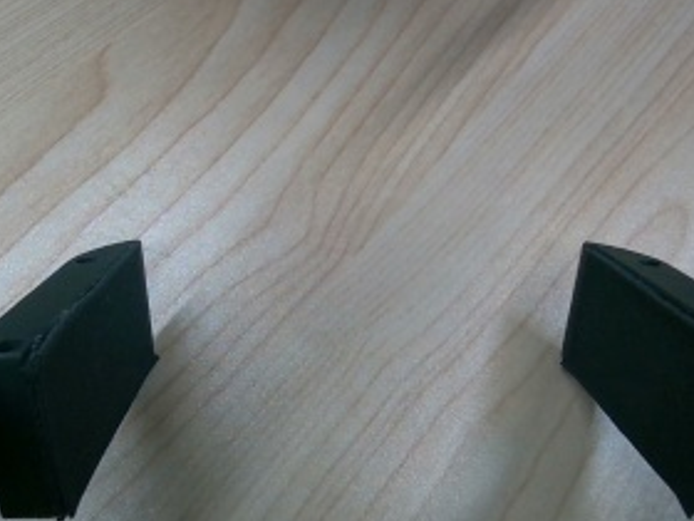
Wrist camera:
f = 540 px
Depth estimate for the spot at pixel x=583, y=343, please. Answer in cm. Somewhere near 9.0 cm.
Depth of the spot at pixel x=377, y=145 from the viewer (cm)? The camera is 12.4 cm from the spot at pixel x=377, y=145.
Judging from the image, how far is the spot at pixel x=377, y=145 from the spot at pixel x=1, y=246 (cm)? I get 8.4 cm.
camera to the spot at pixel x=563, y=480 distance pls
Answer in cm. I'd say 9.3 cm.
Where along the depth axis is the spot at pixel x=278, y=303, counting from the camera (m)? It's about 0.105 m away.
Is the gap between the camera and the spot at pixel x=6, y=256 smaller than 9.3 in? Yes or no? yes
